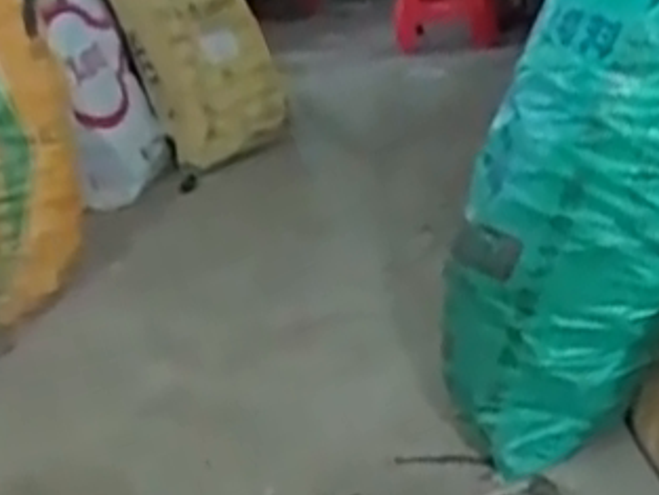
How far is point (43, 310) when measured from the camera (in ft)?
8.987

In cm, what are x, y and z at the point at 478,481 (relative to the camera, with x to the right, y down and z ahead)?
(22.8, 35.7, 186.7)

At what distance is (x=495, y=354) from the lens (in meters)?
1.868

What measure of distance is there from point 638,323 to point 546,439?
0.234 metres

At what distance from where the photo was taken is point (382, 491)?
1.878 m

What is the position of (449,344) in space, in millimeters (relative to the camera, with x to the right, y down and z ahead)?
(184, 148, 1882)

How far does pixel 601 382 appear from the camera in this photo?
188.1 centimetres

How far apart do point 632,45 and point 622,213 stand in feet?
0.763

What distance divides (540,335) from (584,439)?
0.197 metres

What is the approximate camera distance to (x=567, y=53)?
1.730m

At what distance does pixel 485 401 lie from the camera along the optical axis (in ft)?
6.273

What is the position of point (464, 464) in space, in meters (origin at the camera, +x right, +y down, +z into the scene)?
(0.210, 0.338, 1.911)

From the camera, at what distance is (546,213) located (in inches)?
71.04

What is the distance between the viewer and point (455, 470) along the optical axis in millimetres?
1898

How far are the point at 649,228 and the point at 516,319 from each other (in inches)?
9.70

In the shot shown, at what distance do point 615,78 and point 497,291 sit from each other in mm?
358

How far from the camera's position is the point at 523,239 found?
1.824 metres

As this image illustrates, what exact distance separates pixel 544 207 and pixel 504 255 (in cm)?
9.6
